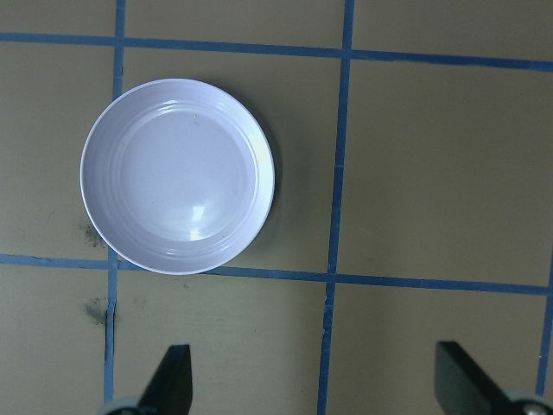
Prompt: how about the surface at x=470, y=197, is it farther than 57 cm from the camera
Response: nope

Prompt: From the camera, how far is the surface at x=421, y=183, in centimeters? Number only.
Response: 43.2

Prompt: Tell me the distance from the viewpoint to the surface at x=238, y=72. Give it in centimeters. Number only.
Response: 42.8

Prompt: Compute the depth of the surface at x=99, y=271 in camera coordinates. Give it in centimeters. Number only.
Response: 44.5

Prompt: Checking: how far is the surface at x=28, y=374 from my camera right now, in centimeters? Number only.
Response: 45.5

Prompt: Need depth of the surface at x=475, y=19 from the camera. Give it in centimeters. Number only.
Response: 42.0

